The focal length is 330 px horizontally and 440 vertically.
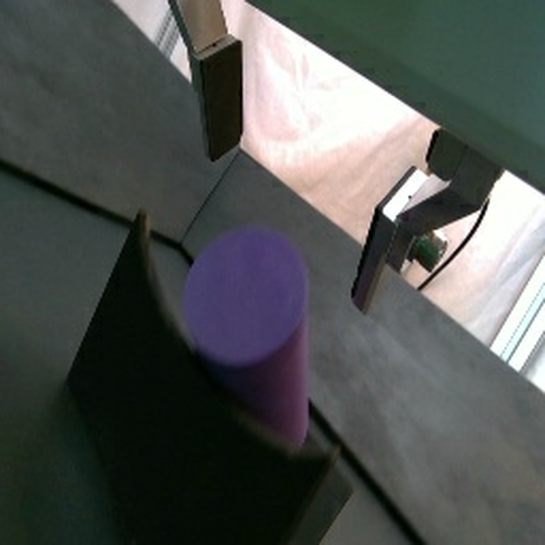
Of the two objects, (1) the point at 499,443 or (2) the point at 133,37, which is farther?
(2) the point at 133,37

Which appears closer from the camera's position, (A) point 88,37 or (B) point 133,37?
(A) point 88,37

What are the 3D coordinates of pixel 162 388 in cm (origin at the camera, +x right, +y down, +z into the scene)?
(-4.1, 3.4, 13.4)

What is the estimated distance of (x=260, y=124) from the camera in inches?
26.46

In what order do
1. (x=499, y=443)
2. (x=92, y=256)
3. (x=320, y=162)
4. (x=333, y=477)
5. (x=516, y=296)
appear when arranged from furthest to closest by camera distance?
(x=320, y=162)
(x=516, y=296)
(x=499, y=443)
(x=92, y=256)
(x=333, y=477)

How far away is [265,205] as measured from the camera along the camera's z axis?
520mm

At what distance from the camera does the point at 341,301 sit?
412 millimetres

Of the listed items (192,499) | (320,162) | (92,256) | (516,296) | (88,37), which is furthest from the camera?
(320,162)

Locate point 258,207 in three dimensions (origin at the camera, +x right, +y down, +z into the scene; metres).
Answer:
(-0.011, -0.078, 0.517)

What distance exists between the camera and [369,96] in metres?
0.58

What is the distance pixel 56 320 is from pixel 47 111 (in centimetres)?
21.1

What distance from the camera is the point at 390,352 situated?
0.37m

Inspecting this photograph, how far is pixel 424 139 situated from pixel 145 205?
42.5 centimetres

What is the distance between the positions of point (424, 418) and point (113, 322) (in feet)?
0.99

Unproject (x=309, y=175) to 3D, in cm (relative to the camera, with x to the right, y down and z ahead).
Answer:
(7.9, -13.6, 60.7)

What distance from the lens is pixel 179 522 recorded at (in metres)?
0.12

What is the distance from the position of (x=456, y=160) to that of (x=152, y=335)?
120 mm

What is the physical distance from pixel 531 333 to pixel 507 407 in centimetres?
13.7

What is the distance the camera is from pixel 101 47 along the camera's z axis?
1.253 ft

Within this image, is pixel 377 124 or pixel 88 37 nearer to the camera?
pixel 88 37

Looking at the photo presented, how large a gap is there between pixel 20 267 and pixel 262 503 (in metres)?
0.20

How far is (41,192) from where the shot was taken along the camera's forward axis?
312 millimetres

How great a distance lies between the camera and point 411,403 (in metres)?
0.34
